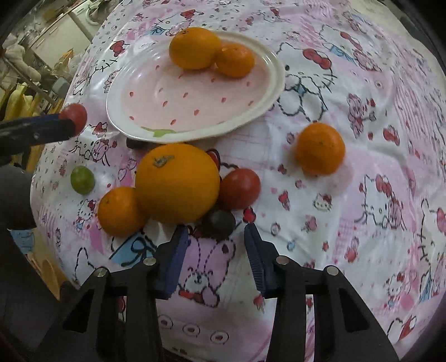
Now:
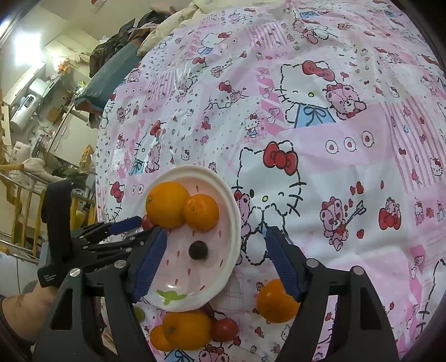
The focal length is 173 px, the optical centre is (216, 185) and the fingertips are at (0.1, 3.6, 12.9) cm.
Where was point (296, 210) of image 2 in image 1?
[329, 88]
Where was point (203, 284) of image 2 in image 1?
[219, 120]
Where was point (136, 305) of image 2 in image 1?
[86, 165]
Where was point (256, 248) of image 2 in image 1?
[290, 102]
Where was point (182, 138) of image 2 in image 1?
[222, 20]
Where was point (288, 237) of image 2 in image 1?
[323, 101]
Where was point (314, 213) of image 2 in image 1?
[343, 96]
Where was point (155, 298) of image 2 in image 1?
[139, 132]
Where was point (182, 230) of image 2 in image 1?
[197, 76]
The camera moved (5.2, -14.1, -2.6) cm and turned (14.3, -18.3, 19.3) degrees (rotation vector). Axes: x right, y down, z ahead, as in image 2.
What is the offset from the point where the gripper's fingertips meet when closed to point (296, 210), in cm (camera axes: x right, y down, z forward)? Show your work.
Match in image 1: (329, 88)
Lens distortion: too large to triangulate
Depth by eye ≈ 15.0 cm
Right of the camera ≈ 7.6 cm
Down from the camera ≈ 2.4 cm
Offset = (right, down, depth) - fingertips = (7.6, 2.4, 15.0) - (0.1, 3.6, 12.9) = (7.5, -1.2, 2.1) cm
Between the fingers? no
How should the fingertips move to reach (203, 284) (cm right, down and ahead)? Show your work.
Match in image 1: (219, 120)
Lens distortion: too large to triangulate
Depth by eye ≈ 17.6 cm
Right of the camera ≈ -1.5 cm
Down from the camera ≈ 11.5 cm
Offset = (right, down, depth) - fingertips = (-1.5, 11.5, 17.6) - (0.1, 3.6, 12.9) = (-1.6, 7.9, 4.7) cm
Between the fingers? no
